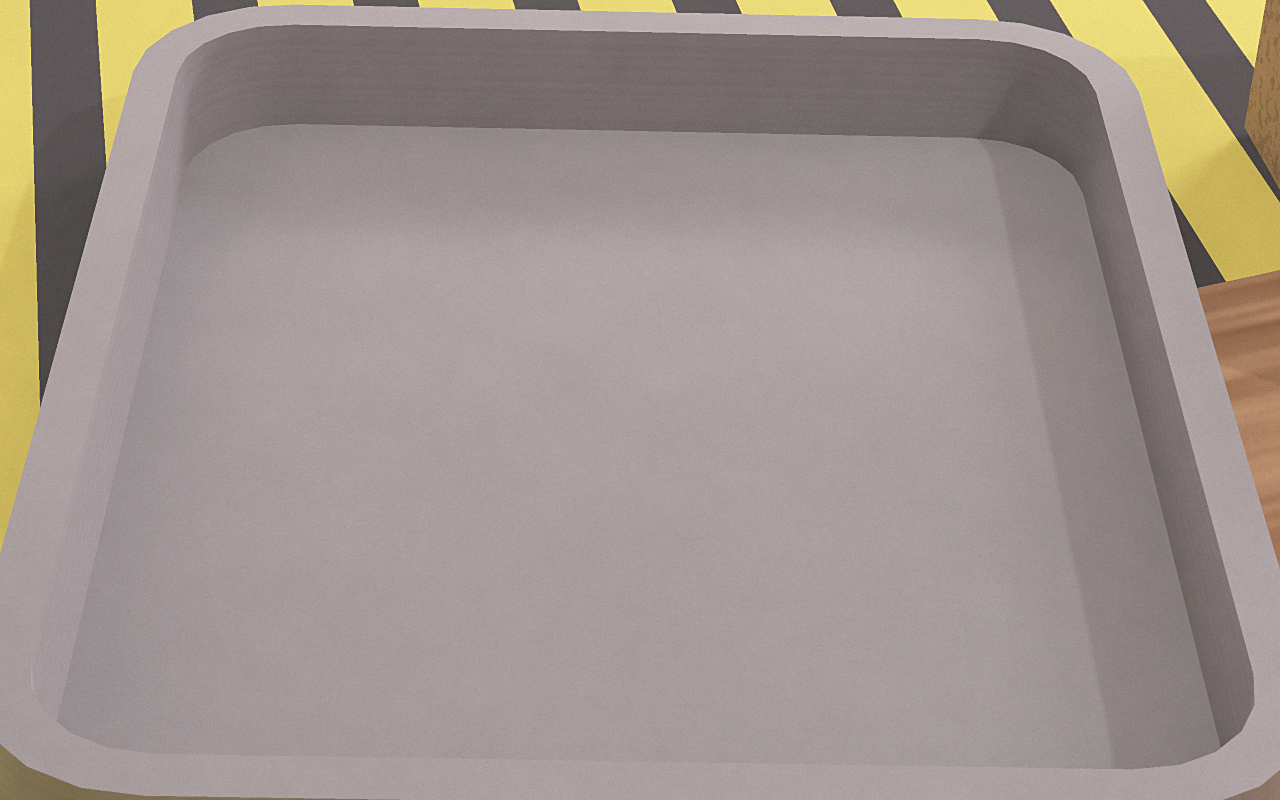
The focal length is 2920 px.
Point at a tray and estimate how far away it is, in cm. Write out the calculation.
Position in the image: (635, 427)
Edge pixels: (42, 402), (1230, 402)
Apparent size = 1230 - 42 = 1188 px
Real size ≈ 17.2 cm
Depth = focal length × real size / apparent size = 2920 × 17.2 / 1188 = 42.3 cm
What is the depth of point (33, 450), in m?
0.408
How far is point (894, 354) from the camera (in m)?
0.468
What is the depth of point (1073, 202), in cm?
50.8
